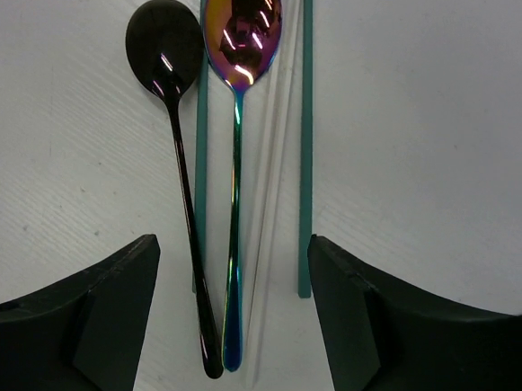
the black spoon at (165, 44) forward distance from tips along the gripper's axis:
0.08 m.
measured fingertip distance to the iridescent rainbow spoon at (243, 10):
0.11 m.
lateral correction for the black spoon at (165, 44):
Left.
